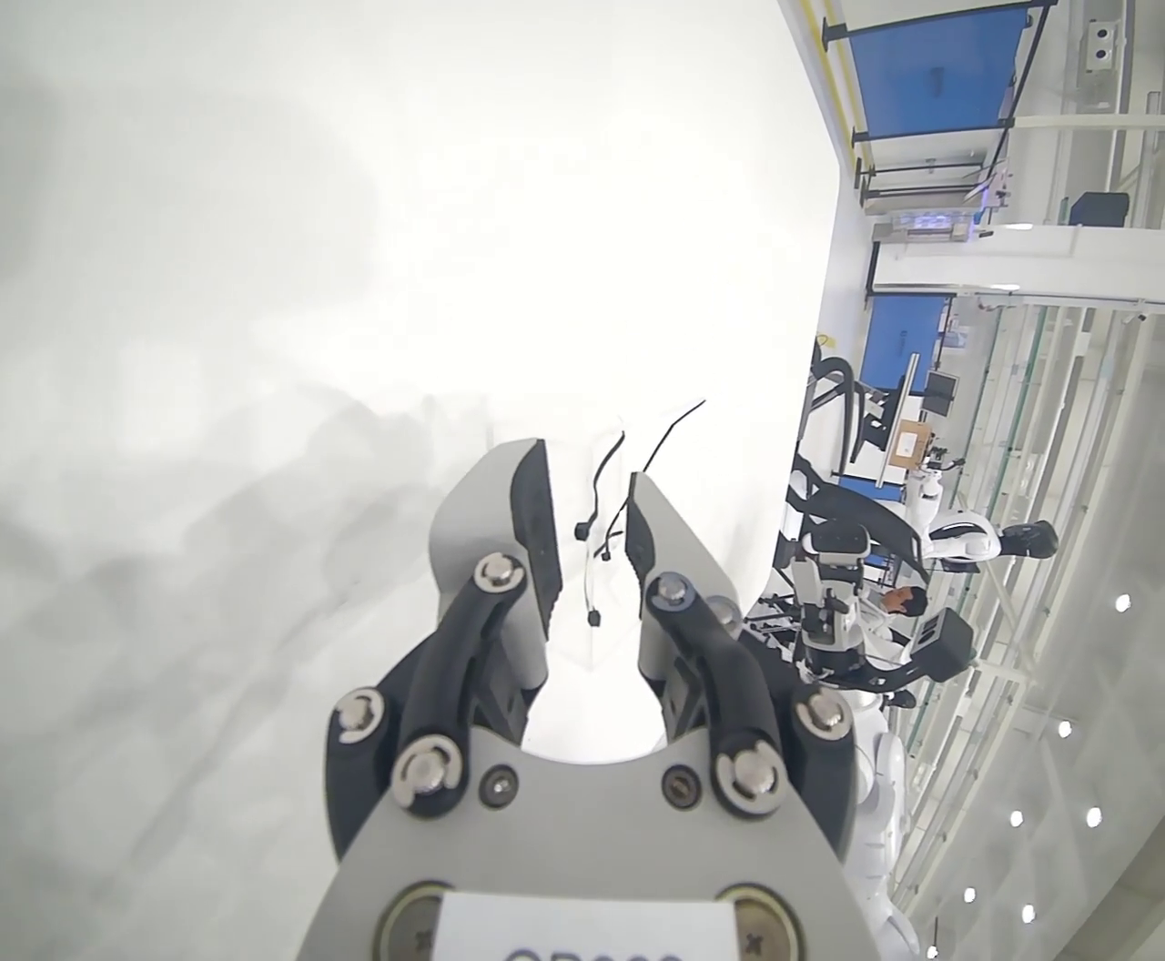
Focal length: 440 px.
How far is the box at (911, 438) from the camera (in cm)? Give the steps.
True size ≈ 25.8 cm
Edge pixels: (902, 467), (918, 421)
Size in pixels = √((918 - 902)² + (467 - 421)²) = 49 px
Distance from the camera = focal length × true size / size in pixels = 440 × 25.8 / 49 = 231.7 cm
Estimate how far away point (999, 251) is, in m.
4.241
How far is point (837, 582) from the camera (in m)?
0.433
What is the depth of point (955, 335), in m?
4.846
